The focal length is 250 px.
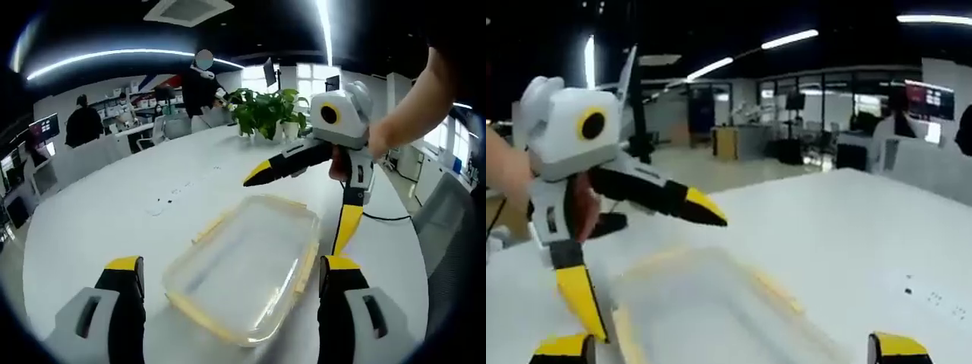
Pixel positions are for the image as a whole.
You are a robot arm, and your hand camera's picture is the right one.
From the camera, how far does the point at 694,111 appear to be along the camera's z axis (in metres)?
5.611

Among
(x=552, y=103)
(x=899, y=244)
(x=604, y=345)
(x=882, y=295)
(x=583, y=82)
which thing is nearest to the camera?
(x=552, y=103)

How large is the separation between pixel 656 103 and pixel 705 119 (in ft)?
3.955

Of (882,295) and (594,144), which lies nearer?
(594,144)

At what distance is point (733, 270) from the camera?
0.314 meters

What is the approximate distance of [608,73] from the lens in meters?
4.631

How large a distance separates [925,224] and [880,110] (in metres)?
5.026

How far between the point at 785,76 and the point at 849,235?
5632 millimetres

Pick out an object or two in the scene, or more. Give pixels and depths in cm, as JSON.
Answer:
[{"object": "container", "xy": [737, 341], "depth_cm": 19.5}]

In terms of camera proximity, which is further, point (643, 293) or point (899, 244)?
point (899, 244)

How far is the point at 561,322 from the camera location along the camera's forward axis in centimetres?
20.3

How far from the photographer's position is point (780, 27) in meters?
3.969

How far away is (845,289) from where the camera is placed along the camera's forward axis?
25.5 centimetres

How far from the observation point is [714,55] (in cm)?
519.9

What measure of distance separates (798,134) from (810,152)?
1.659ft

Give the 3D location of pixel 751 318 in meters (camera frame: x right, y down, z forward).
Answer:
(0.023, 0.139, 0.225)

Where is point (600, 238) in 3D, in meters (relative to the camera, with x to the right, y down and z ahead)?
(-0.245, 0.099, 0.416)

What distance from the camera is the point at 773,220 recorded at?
464 millimetres
